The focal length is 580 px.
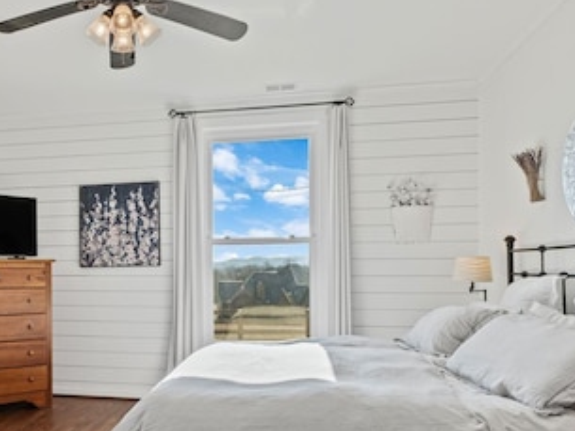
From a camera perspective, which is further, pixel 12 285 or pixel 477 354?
pixel 12 285

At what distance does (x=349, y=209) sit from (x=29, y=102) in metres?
2.92

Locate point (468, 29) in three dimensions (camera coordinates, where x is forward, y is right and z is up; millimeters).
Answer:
(4025, 1071, 1135)

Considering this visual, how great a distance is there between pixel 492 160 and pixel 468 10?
4.40 feet

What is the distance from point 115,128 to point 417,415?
393 centimetres

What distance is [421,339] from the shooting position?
11.5 feet

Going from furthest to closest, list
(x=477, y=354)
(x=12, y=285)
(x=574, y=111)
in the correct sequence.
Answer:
(x=12, y=285) → (x=574, y=111) → (x=477, y=354)

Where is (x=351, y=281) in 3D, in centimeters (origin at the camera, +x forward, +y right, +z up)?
(490, 49, -55)

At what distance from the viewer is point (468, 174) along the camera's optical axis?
5.00 meters

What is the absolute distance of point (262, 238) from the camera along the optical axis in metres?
5.12

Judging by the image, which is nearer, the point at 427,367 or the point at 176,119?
the point at 427,367

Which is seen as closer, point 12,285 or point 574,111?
point 574,111

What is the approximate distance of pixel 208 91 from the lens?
485cm

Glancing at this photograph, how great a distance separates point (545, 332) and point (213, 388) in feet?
4.29

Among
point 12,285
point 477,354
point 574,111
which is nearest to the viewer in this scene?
point 477,354

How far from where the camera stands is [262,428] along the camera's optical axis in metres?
2.07

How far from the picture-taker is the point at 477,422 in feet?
6.83

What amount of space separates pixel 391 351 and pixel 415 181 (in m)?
1.98

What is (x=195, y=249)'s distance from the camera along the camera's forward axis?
4.92 meters

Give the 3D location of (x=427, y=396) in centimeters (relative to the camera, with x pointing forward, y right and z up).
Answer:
(221, 49, -67)

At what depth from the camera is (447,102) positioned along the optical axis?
5.05 metres

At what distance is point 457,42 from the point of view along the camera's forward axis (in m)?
4.22

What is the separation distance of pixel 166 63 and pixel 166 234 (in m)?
1.52
